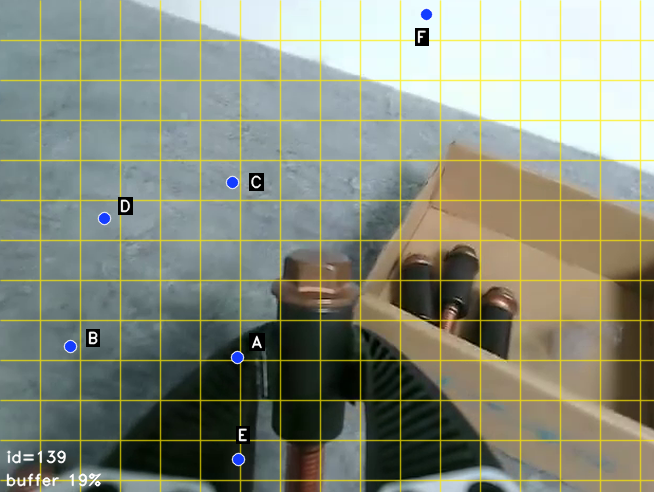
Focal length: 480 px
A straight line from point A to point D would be 8 inches long.
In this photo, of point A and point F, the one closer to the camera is point A.
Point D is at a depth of 11 inches.
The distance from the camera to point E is 3 inches.
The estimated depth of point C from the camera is 12 inches.
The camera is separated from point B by 8 inches.
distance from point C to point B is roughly 5 inches
